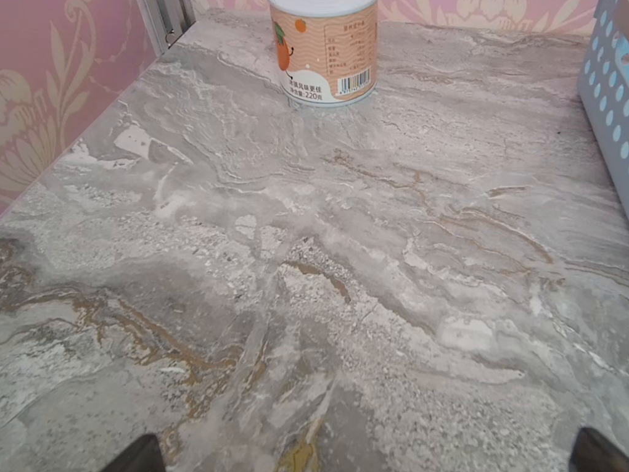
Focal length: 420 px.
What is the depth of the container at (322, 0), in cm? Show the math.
Actual span: about 6.8 cm
Opposite edges: (275, 37), (376, 37)
Span in the image = 376 - 275 = 101 px
Distance from the camera = focal length * actual span / span in the image = 420 * 6.8 / 101 = 28.3 cm
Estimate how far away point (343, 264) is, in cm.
20.8
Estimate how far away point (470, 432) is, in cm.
15.6
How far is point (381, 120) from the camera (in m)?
0.29
